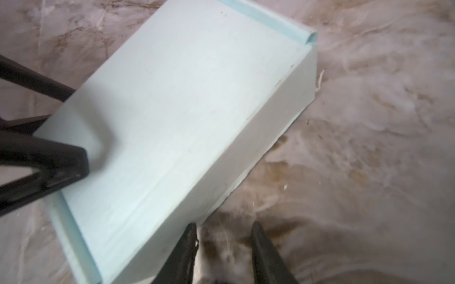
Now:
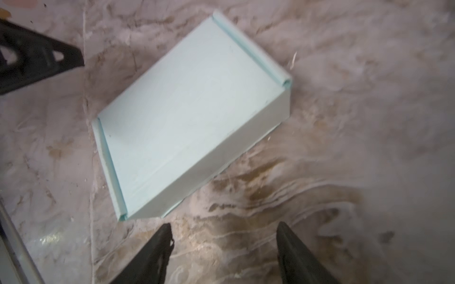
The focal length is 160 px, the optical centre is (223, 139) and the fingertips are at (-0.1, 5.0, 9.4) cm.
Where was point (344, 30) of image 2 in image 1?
[387, 50]
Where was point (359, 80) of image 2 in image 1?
[410, 120]
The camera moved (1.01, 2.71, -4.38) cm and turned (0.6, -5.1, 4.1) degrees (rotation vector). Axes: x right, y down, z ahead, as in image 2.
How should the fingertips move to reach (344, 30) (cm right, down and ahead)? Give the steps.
Same point in image 1: (387, 50)
Lens distortion: small
With the camera's turn undone = (387, 50) rotated by (-0.6, 5.1, -4.1) degrees = (410, 30)
Shift in x = 410 - 344 = 66 px
Pixels from centre = 410 - 223 = 187 px
Depth = (focal length * move right - pixels from centre * move ahead) / shift = (160 * 1.01 - 187 * (-4.38)) / 66 = (161.6 - (-819.06)) / 66 = 980.66 / 66 = 14.9 cm
Right of the camera: about 11.3 cm
Down from the camera: about -9.5 cm
From the fingertips = (right, down, depth) - fingertips = (11.3, -9.5, 14.9) - (-0.1, 5.0, 9.4) = (11.4, -14.5, 5.5) cm
Between the fingers? no
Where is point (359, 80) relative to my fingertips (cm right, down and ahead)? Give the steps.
Same point in image 1: (410, 120)
Lens distortion: small
With the camera's turn undone = (410, 120) rotated by (-0.6, 5.1, -4.1) degrees = (445, 104)
Shift in x = 445 - 359 = 86 px
Pixels from centre = 445 - 223 = 222 px
Depth = (focal length * move right - pixels from centre * move ahead) / shift = (160 * 1.01 - 222 * (-4.38)) / 86 = (161.6 - (-972.36)) / 86 = 1133.96 / 86 = 13.2 cm
Right of the camera: about 11.3 cm
Down from the camera: about -4.6 cm
From the fingertips = (right, down, depth) - fingertips = (11.3, -4.6, 13.2) - (-0.1, 5.0, 9.4) = (11.4, -9.6, 3.8) cm
Between the fingers? no
